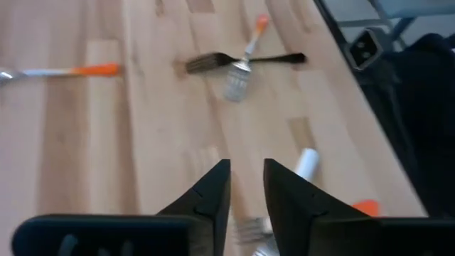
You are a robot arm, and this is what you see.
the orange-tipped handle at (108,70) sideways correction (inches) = left: 6
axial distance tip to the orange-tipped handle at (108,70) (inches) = 7
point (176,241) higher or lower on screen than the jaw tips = lower
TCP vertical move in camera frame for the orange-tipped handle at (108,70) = up
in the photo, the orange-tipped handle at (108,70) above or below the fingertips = above
